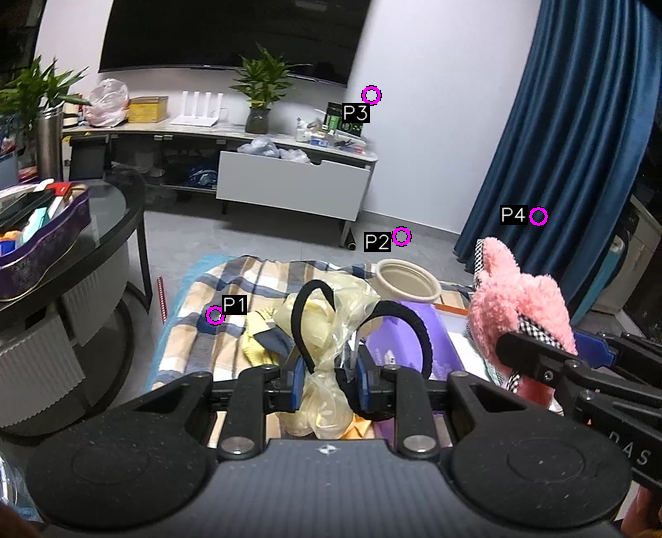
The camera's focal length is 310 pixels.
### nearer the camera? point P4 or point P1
Point P1.

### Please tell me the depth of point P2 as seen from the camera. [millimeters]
The camera is 1489 mm from point P2.

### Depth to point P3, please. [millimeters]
Close to 1122 mm.

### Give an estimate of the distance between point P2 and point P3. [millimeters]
Estimated: 687 mm.

